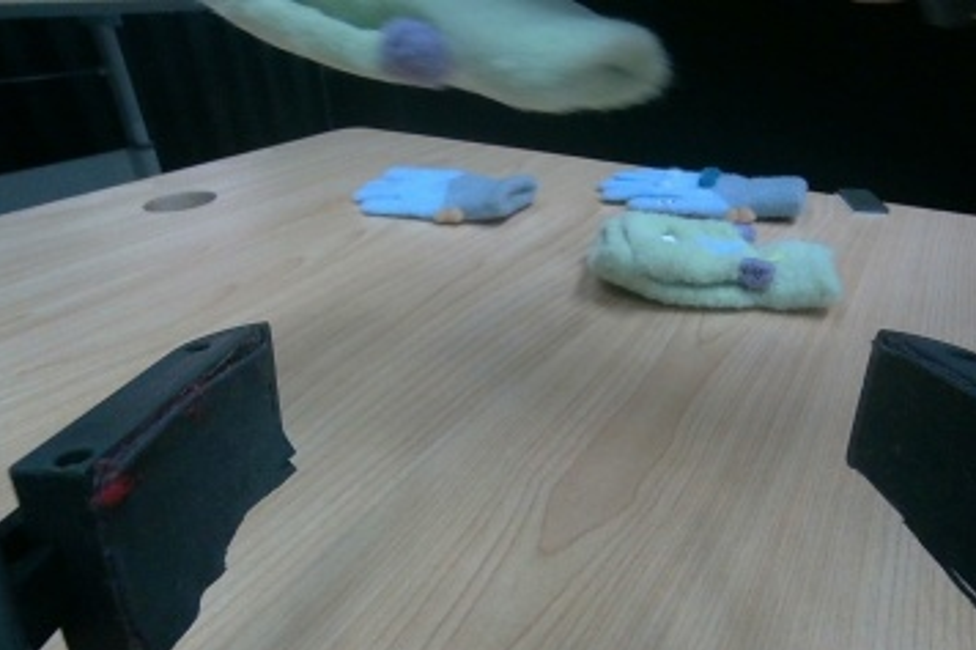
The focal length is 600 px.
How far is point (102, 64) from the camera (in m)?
1.406
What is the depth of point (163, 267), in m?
0.335
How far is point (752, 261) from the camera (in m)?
0.275
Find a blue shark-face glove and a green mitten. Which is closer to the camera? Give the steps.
Blue shark-face glove: pixel (418, 193), depth ≈ 41.2 cm
Green mitten: pixel (686, 261), depth ≈ 27.6 cm
Compare the depths: 27.6 < 41.2
Answer: green mitten
